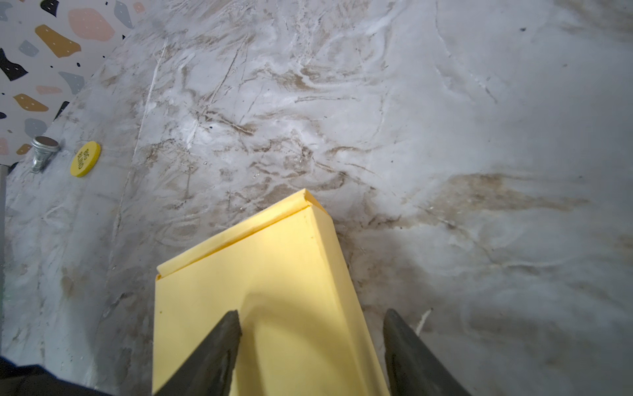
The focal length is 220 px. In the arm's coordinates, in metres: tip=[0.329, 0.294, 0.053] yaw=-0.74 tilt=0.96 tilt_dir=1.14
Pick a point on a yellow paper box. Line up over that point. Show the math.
Yellow paper box: at (274, 274)
Where the gripper would land: (308, 322)
Offset right in the image ≈ -0.014 m
Offset up in the image ≈ 0.018 m
Image right, in the arm's axes = (cos(yaw), sin(yaw)) = (cos(-0.74), sin(-0.74)) = (0.738, -0.674)
Image up, in the arm's axes = (-sin(yaw), cos(yaw)) = (0.674, 0.738)
Move = offset right × image right + offset up × image up = -0.014 × (0.738, -0.674) + 0.018 × (0.674, 0.738) = (0.002, 0.023) m
Goal = tip + move = (0.329, 0.294) + (0.002, 0.023) = (0.331, 0.317) m
Distance to move = √(0.002² + 0.023²) = 0.023 m
Lined up before the move (within 0.02 m)? 0.023 ≥ 0.02, so no
